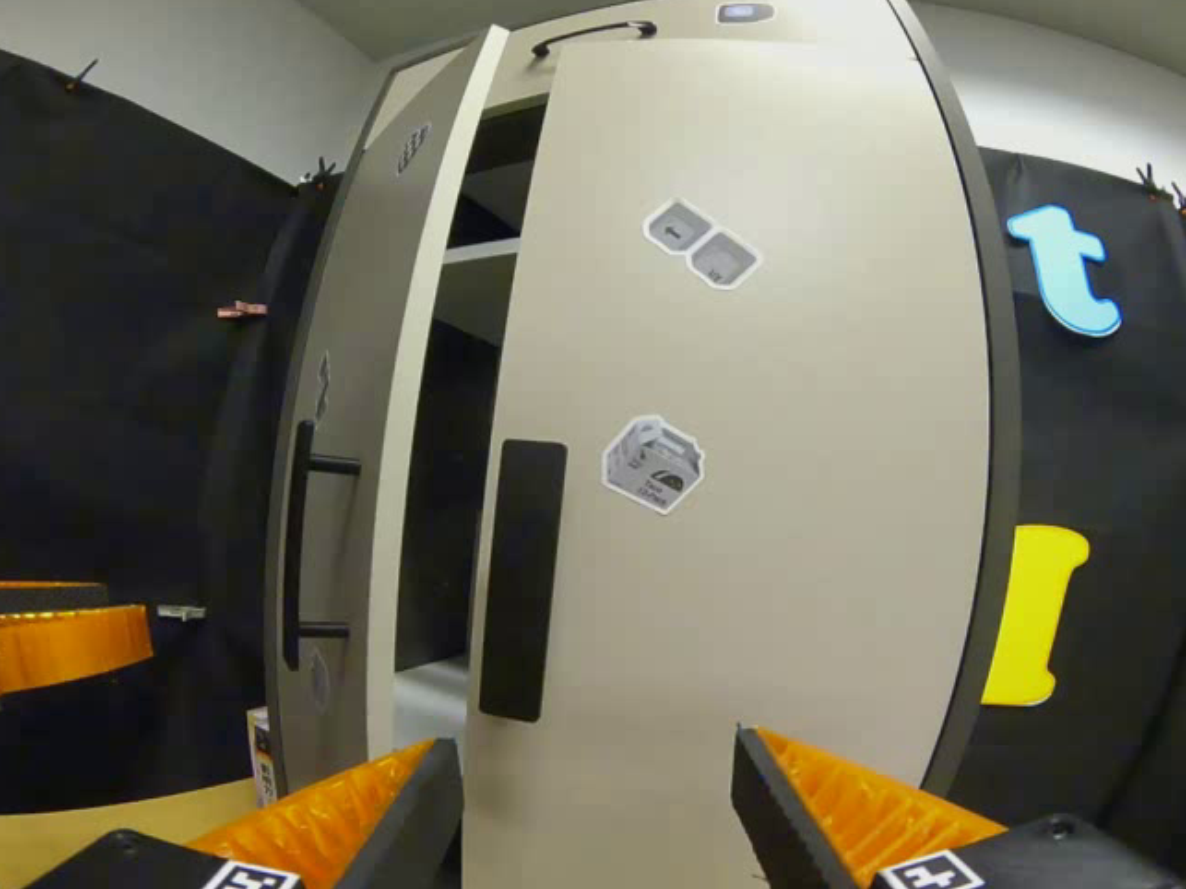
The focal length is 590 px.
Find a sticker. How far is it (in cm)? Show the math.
Pixel: (650, 458)
Endpoints: (615, 439), (690, 489)
Span in the image = √((690 - 615)² + (489 - 439)²) = 90 px
Real span ≈ 3.7 cm
Depth = focal length · real span / span in the image = 590 · 3.7 / 90 = 24.3 cm
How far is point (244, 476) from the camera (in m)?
1.057
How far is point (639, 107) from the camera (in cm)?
23.6
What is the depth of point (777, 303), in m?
0.223
